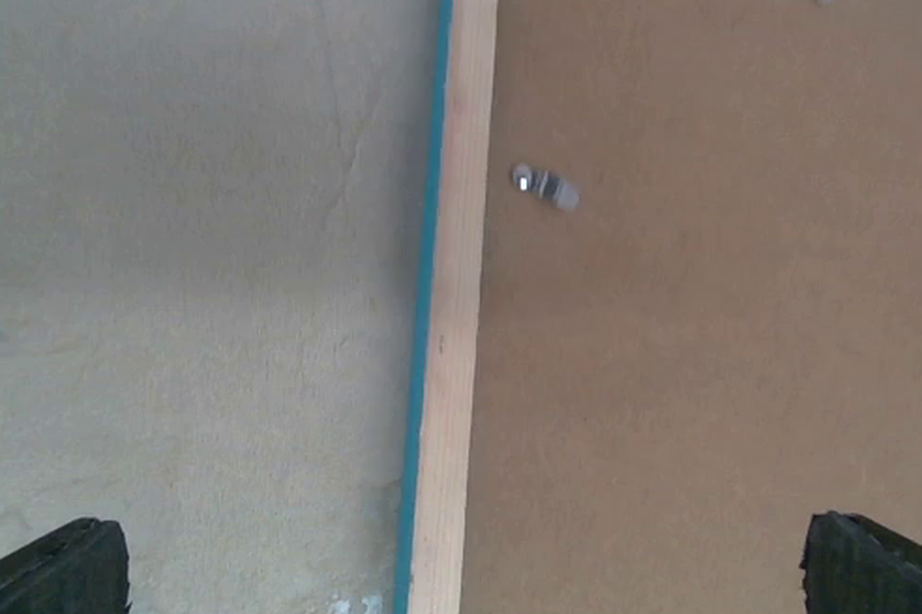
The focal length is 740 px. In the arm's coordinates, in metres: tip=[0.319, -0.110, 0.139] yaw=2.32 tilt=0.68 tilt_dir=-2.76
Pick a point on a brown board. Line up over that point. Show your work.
Brown board: at (784, 317)
Spot straight below the gripper: (348, 489)
Error right in the picture ≈ 0.149 m
Error up in the picture ≈ 0.055 m
Picture right, in the arm's axes = (cos(yaw), sin(yaw)) = (cos(2.32), sin(2.32)) = (-0.681, 0.732)
Picture up, in the arm's axes = (-sin(yaw), cos(yaw)) = (-0.732, -0.681)
Move = error right · picture right + error up · picture up = 0.149 · (-0.681, 0.732) + 0.055 · (-0.732, -0.681) = (-0.142, 0.072) m
Target = tip + move = (0.319, -0.110) + (-0.142, 0.072) = (0.177, -0.038) m
Length of the move = √((-0.142)² + 0.072²) = 0.159 m
Already lined up (within 0.02 m)? 0.159 ≥ 0.02, so no
